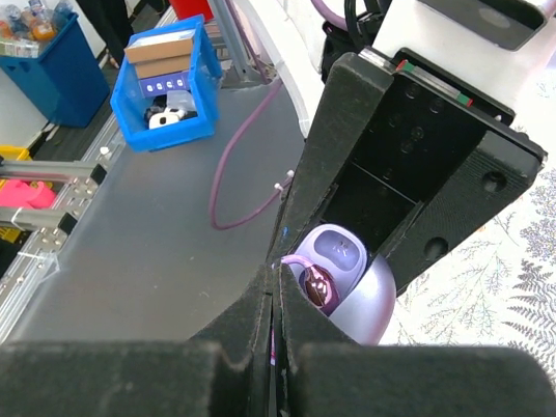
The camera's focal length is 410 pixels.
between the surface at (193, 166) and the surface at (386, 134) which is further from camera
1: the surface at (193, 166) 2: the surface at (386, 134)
1
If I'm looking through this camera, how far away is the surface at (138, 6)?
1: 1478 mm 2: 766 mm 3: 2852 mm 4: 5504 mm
3
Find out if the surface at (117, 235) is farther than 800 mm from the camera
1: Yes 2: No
2
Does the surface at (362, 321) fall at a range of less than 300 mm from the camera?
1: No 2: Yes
2
